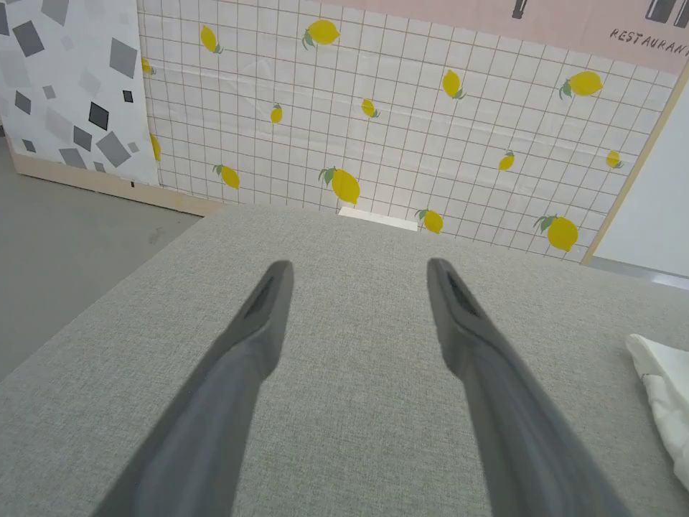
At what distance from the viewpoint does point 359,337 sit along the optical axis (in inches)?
11.10

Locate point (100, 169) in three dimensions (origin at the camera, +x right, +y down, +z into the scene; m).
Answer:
(-0.782, -0.285, 1.104)

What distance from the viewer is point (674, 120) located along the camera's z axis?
89.3 centimetres

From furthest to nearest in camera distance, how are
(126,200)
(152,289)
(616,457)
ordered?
(126,200)
(152,289)
(616,457)

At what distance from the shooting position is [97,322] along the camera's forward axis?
270 mm

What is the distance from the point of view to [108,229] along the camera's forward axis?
3.333ft

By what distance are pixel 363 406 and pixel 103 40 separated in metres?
1.14

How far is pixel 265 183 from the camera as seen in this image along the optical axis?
102.0cm

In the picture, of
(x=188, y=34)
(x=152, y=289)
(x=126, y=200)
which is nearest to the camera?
(x=152, y=289)

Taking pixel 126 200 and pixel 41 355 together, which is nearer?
pixel 41 355

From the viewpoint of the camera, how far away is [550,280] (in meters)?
0.40

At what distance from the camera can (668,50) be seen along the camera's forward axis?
68.6 cm

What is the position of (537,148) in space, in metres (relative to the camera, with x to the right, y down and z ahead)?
(0.464, -0.265, 0.836)

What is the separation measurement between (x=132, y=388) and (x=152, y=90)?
3.201ft

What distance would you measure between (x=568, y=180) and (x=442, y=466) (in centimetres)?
88.1

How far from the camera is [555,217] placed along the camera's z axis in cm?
91.0

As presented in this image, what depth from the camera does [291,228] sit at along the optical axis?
1.419ft

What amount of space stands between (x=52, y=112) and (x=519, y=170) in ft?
4.45

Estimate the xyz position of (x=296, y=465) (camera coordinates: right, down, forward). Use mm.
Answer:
(-26, 113, 195)

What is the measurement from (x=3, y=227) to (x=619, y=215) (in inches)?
70.75

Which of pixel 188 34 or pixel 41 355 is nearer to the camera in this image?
pixel 41 355

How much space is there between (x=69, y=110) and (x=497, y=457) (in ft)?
4.44
